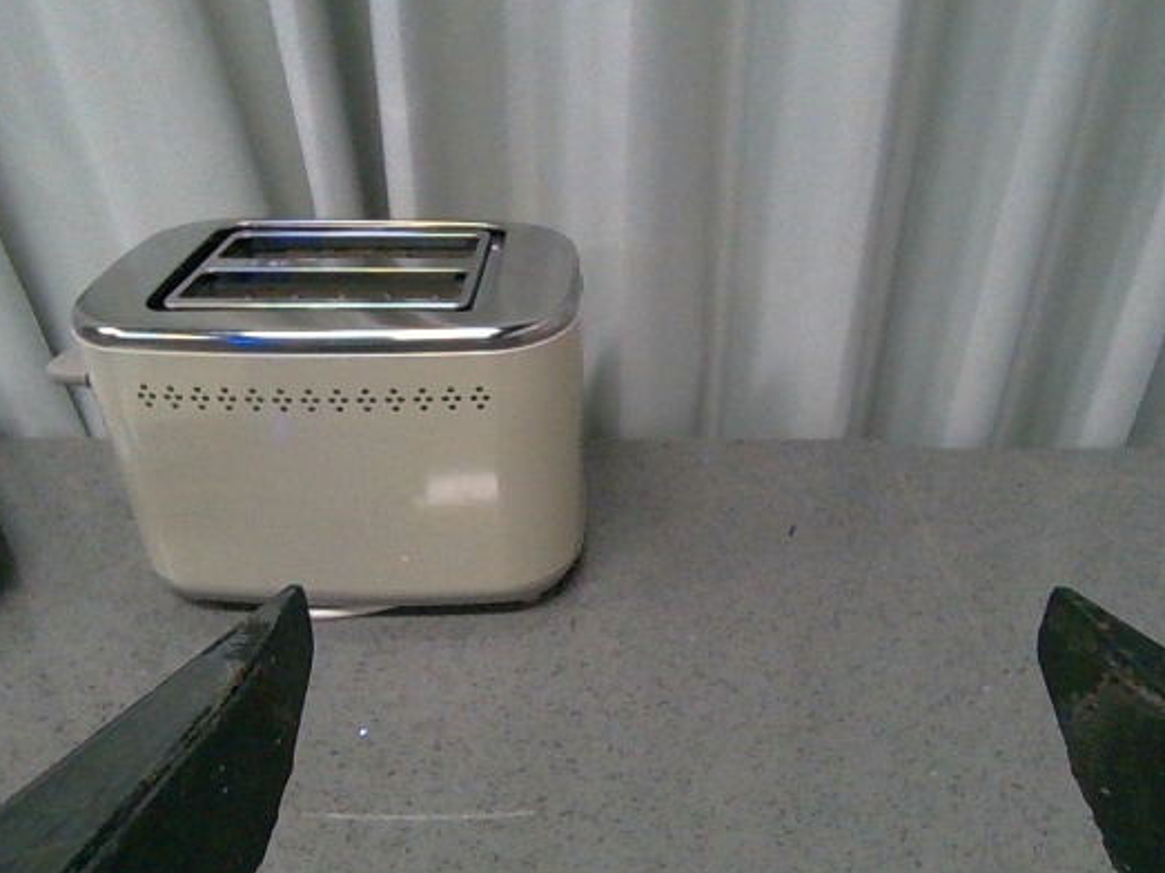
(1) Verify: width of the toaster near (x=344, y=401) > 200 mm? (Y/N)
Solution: Y.
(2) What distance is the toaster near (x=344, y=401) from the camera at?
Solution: 42.2 cm.
